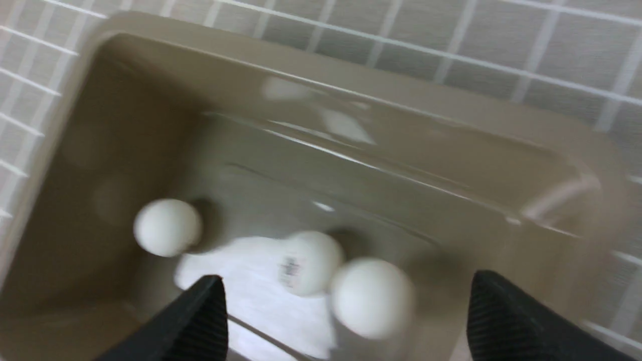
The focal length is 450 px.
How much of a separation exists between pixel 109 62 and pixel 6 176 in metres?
0.227

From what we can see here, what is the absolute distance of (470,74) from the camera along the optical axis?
284mm

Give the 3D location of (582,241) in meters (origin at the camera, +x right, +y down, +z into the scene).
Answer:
(0.094, 0.020, 0.171)

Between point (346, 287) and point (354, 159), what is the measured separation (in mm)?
91

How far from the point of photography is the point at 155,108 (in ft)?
1.056

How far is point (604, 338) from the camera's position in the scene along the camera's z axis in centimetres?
24.0

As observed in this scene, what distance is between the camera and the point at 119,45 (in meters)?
0.273

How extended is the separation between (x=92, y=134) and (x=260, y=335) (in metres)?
0.170

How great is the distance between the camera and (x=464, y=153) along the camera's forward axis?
0.727ft

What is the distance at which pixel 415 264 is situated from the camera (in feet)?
0.912

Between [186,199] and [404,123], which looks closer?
[404,123]

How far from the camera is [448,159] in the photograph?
0.241 metres

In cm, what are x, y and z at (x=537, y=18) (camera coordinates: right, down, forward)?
(12.4, -10.2, 27.4)

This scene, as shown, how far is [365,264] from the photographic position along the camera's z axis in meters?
0.252

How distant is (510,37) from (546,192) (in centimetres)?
10.8

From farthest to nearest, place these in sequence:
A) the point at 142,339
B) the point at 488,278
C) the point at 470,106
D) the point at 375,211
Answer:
the point at 375,211 > the point at 470,106 > the point at 488,278 > the point at 142,339

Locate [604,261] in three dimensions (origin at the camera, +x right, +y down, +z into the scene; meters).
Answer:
(0.100, 0.027, 0.167)

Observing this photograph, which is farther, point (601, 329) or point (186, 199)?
point (186, 199)

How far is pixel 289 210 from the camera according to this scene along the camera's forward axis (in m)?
0.313

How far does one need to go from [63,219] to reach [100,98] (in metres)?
0.083

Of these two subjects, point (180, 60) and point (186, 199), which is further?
point (186, 199)

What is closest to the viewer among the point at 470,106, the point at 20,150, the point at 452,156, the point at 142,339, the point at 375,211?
the point at 142,339

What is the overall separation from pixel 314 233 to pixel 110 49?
0.166 metres
